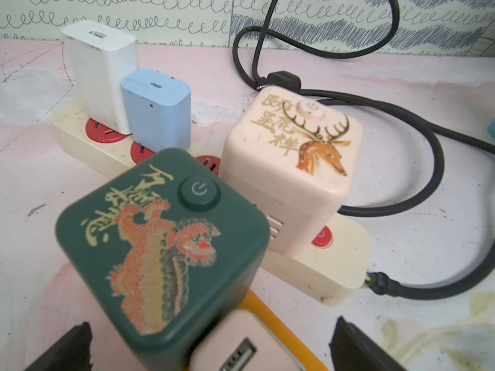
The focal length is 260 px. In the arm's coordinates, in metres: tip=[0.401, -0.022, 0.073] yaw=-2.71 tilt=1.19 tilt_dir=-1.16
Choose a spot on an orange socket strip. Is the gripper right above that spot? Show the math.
Orange socket strip: pixel (307, 352)
Spot straight below the gripper: (213, 339)
Error right in the picture: about 0.045 m
Error up in the picture: about 0.001 m
Picture right, in the arm's axes = (cos(yaw), sin(yaw)) = (cos(-2.71), sin(-2.71)) = (-0.908, -0.418)
Picture up, in the arm's axes = (-sin(yaw), cos(yaw)) = (0.418, -0.908)
Move = error right * picture right + error up * picture up = 0.045 * (-0.908, -0.418) + 0.001 * (0.418, -0.908) = (-0.040, -0.020) m
New position = tip + move = (0.401, -0.022) + (-0.040, -0.020) = (0.361, -0.042) m
Length of the move = sqrt((-0.040)^2 + (-0.020)^2) = 0.045 m
Lined up (within 0.02 m)? 0.045 >= 0.02, so no
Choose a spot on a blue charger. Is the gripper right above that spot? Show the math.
Blue charger: pixel (157, 111)
Spot straight below the gripper: (213, 339)
Error right in the picture: about -0.034 m
Error up in the picture: about 0.115 m
Picture right, in the arm's axes = (cos(yaw), sin(yaw)) = (cos(-2.71), sin(-2.71)) = (-0.908, -0.418)
Picture up, in the arm's axes = (-sin(yaw), cos(yaw)) = (0.418, -0.908)
Move = error right * picture right + error up * picture up = -0.034 * (-0.908, -0.418) + 0.115 * (0.418, -0.908) = (0.079, -0.090) m
New position = tip + move = (0.401, -0.022) + (0.079, -0.090) = (0.480, -0.112) m
Length of the move = sqrt(0.079^2 + (-0.090)^2) = 0.120 m
Lined up (within 0.02 m)? 0.120 >= 0.02, so no
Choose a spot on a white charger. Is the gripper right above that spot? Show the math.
White charger: pixel (100, 71)
Spot straight below the gripper: (213, 339)
Error right in the picture: about -0.072 m
Error up in the picture: about 0.138 m
Picture right, in the arm's axes = (cos(yaw), sin(yaw)) = (cos(-2.71), sin(-2.71)) = (-0.908, -0.418)
Picture up, in the arm's axes = (-sin(yaw), cos(yaw)) = (0.418, -0.908)
Move = error right * picture right + error up * picture up = -0.072 * (-0.908, -0.418) + 0.138 * (0.418, -0.908) = (0.123, -0.095) m
New position = tip + move = (0.401, -0.022) + (0.123, -0.095) = (0.524, -0.117) m
Length of the move = sqrt(0.123^2 + (-0.095)^2) = 0.155 m
Lined up (within 0.02 m)? 0.155 >= 0.02, so no
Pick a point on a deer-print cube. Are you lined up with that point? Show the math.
Deer-print cube: pixel (291, 158)
Spot straight below the gripper: (213, 339)
Error right in the picture: about 0.031 m
Error up in the picture: about 0.055 m
Picture right, in the arm's axes = (cos(yaw), sin(yaw)) = (cos(-2.71), sin(-2.71)) = (-0.908, -0.418)
Picture up, in the arm's axes = (-sin(yaw), cos(yaw)) = (0.418, -0.908)
Move = error right * picture right + error up * picture up = 0.031 * (-0.908, -0.418) + 0.055 * (0.418, -0.908) = (-0.005, -0.063) m
New position = tip + move = (0.401, -0.022) + (-0.005, -0.063) = (0.396, -0.085) m
Length of the move = sqrt((-0.005)^2 + (-0.063)^2) = 0.063 m
Lined up (within 0.02 m)? 0.063 >= 0.02, so no
